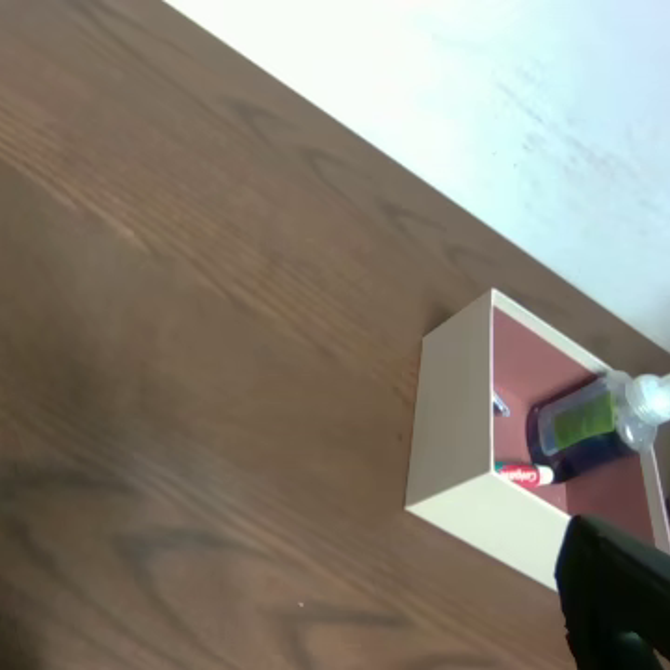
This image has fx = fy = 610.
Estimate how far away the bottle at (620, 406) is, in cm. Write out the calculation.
Actual size: about 7.0 cm
Opposite edges: (606, 374), (640, 451)
Size in pixels = sqrt((640 - 606)^2 + (451 - 374)^2) = 84 px
Depth = focal length * actual size / size in pixels = 610 * 7.0 / 84 = 50.8 cm
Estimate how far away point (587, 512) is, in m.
0.549
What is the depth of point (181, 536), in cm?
37.8
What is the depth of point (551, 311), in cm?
74.4
